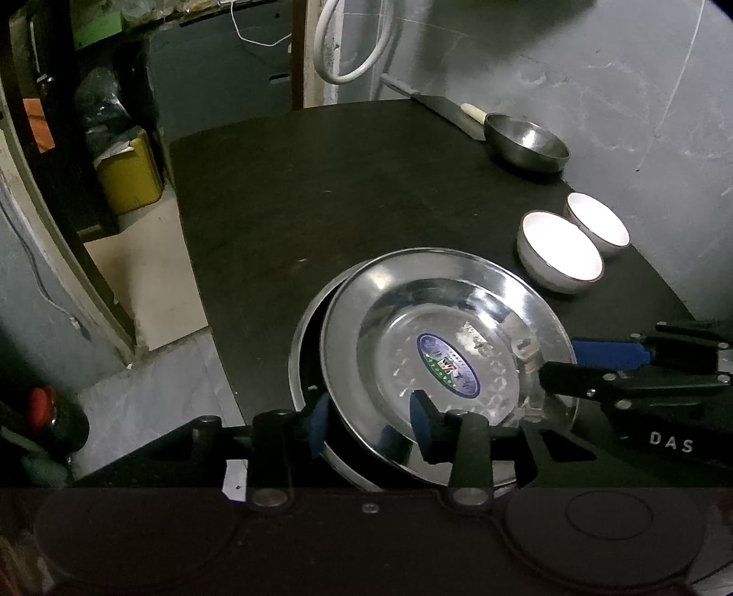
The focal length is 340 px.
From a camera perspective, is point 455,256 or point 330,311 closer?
point 330,311

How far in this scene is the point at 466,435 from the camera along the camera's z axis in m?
0.09

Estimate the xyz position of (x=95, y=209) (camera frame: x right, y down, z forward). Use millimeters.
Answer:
(-1210, -463, 1079)

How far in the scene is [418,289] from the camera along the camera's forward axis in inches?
8.33

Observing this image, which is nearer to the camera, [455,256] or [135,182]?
[455,256]

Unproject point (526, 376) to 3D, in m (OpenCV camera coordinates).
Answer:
(0.094, 0.037, 0.194)

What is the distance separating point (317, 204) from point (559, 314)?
0.776 feet

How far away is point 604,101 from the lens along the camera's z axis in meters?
0.30

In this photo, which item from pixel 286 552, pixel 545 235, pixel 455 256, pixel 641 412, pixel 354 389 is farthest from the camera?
pixel 545 235

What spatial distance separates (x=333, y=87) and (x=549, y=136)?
1.652 feet

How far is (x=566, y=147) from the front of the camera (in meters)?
0.37

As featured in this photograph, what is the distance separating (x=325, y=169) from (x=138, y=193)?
56.80 inches

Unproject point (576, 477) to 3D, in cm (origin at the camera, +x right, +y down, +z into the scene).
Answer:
(4.6, 3.6, 6.1)

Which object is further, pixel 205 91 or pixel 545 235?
pixel 205 91

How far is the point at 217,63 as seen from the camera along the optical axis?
720mm

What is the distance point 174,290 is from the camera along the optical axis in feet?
3.60

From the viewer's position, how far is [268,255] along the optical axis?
261 mm

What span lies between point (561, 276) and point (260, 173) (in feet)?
1.00

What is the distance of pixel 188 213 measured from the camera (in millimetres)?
283

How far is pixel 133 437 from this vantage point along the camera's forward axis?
79.8 centimetres

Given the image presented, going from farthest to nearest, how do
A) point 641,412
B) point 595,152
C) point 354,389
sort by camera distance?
point 595,152 → point 354,389 → point 641,412

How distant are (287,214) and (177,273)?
1080mm

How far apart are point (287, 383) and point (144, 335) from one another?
1.07 meters
